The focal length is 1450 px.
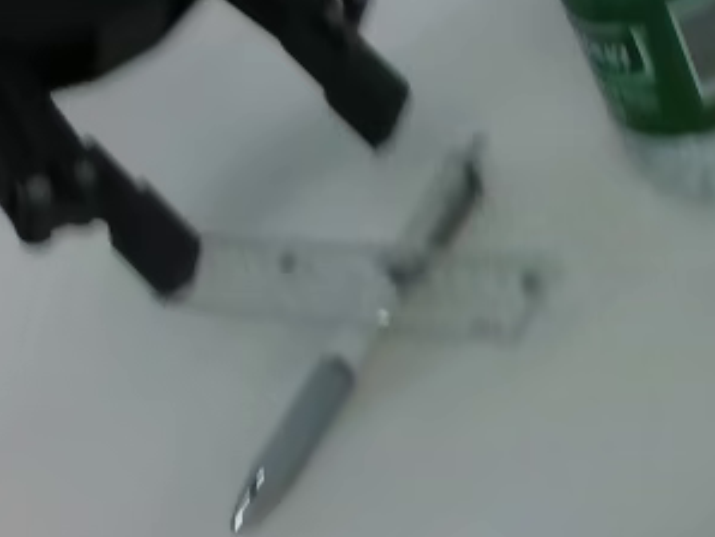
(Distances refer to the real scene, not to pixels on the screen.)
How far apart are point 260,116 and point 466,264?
0.135 meters

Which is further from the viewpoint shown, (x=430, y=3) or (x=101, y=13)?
(x=430, y=3)

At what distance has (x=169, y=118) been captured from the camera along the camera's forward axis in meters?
0.561

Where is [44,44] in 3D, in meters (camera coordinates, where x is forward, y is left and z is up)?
(0.343, 0.071, 0.051)

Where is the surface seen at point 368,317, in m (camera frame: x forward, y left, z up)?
(0.427, -0.003, -0.014)

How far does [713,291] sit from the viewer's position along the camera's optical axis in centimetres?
37.9

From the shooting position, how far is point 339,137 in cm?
50.4

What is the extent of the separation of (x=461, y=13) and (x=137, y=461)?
0.654 feet

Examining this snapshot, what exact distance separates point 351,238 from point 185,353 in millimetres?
63

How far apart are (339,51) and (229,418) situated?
0.116 metres

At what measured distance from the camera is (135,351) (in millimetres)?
473

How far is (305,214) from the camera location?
483 mm

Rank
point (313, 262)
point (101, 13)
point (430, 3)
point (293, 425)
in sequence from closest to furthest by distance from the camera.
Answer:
point (101, 13)
point (293, 425)
point (313, 262)
point (430, 3)

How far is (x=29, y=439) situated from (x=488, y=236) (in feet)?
0.518

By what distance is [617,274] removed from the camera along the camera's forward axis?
1.311 feet

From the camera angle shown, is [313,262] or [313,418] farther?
[313,262]

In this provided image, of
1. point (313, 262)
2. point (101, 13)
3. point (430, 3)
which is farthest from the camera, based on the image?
point (430, 3)

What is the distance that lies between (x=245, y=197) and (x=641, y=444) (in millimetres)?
196

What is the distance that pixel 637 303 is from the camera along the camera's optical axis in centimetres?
38.9

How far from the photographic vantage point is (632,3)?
352 mm

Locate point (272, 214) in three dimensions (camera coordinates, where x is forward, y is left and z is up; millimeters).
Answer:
(491, 28, 18)

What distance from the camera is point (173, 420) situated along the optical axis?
0.442m

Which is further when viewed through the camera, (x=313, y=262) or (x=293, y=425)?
(x=313, y=262)
